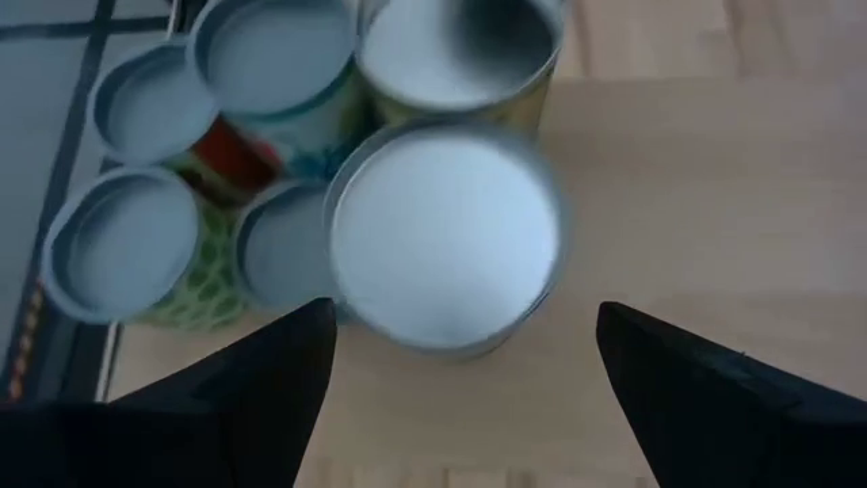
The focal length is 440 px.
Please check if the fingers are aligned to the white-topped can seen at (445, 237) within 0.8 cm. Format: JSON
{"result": false}
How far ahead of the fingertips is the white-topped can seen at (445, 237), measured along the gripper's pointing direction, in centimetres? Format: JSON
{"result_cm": 1.4}
